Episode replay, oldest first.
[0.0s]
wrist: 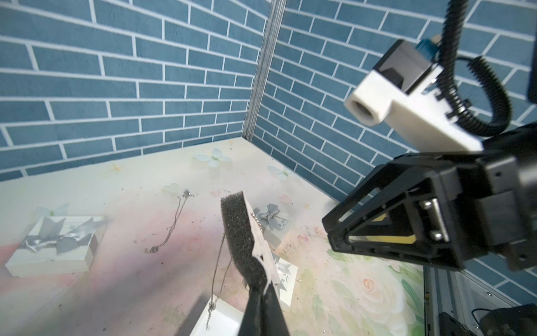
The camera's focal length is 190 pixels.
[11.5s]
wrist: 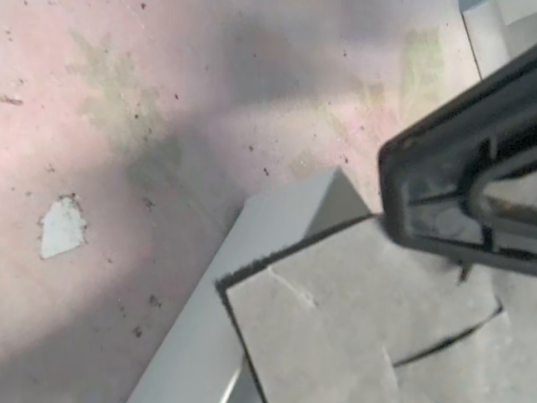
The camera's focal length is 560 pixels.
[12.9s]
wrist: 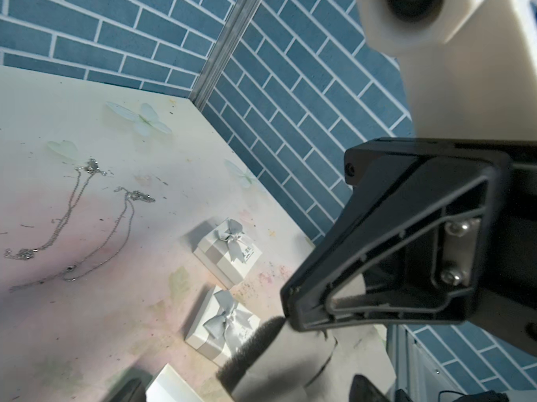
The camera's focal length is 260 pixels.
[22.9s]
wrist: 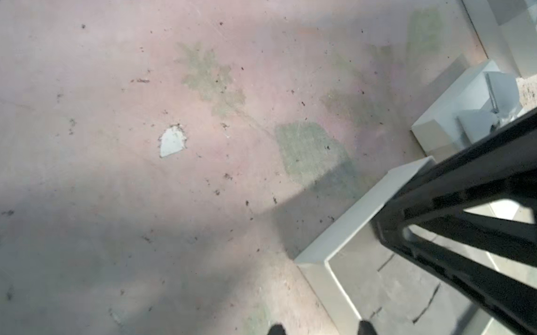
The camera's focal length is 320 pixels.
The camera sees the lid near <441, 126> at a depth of 6 inches.
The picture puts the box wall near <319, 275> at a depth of 5 inches.
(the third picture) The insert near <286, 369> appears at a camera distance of 4 inches.
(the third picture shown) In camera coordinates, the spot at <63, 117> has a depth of 14 inches.
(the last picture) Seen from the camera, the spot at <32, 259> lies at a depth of 5 inches.
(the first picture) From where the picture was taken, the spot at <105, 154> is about 18 inches away.
